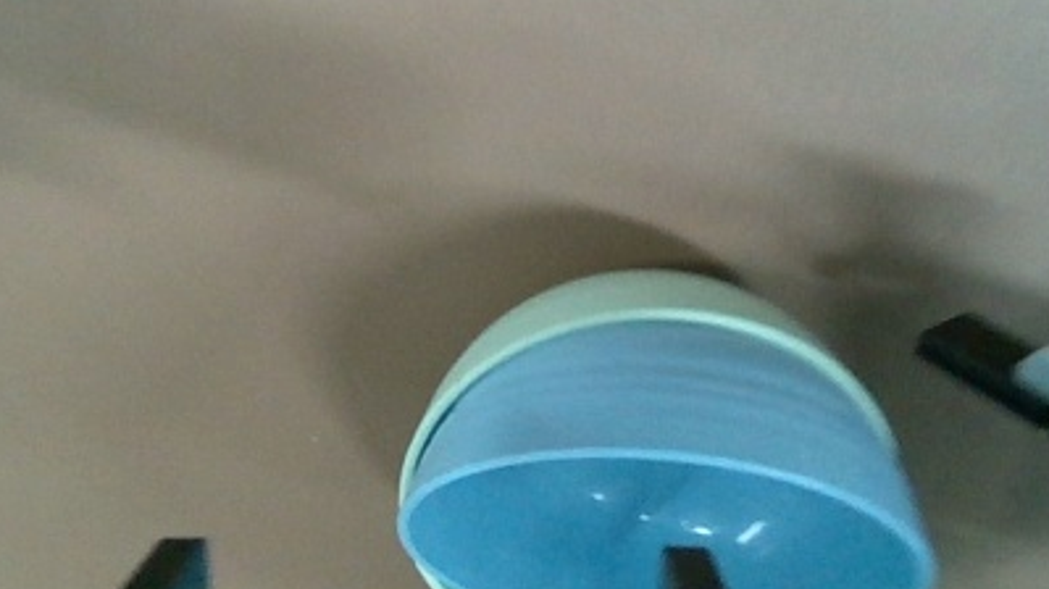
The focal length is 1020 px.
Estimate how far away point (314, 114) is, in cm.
28.3
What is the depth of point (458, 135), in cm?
28.5
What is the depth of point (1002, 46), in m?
0.27
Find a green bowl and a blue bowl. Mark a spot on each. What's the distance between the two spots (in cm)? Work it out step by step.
Green bowl: at (608, 298), depth ≈ 27.1 cm
Blue bowl: at (661, 527), depth ≈ 31.9 cm
Difference in the image plane ≈ 7.8 cm
Depth difference = 31.9 − 27.1 = 4.8 cm
Distance = √(difference in the image plane² + depth difference²) = √(7.8² + 4.8²) = 9.2 cm
